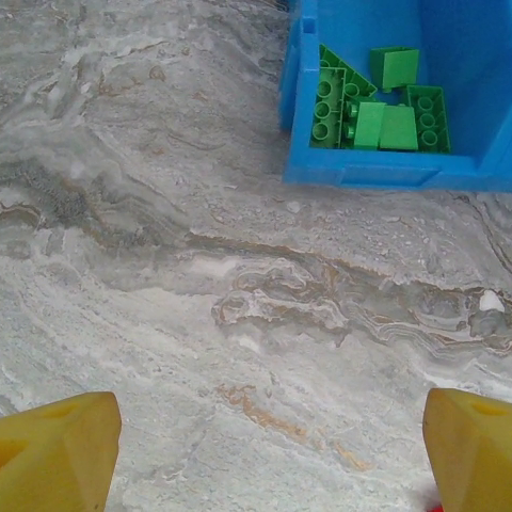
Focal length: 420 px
From the current fingertip position, the blue bin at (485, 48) is reached by moving 15 centimetres right, 8 centimetres up and 26 centimetres forward.
